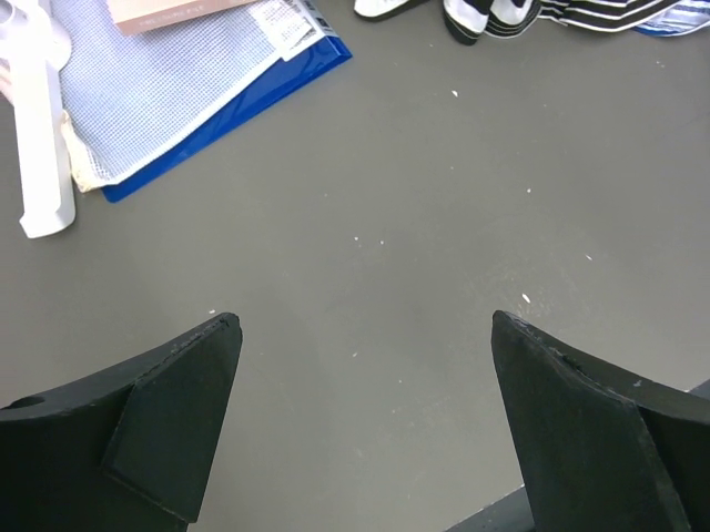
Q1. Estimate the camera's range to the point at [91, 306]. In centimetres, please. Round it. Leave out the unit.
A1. 35

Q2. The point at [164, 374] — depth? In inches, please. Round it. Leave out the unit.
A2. 4

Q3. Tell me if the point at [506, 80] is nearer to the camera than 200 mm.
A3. No

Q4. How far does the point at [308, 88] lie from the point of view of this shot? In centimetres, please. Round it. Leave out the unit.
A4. 38

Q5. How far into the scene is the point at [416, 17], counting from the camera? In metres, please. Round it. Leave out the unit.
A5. 0.39

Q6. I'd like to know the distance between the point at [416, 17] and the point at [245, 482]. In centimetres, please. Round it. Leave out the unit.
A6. 42

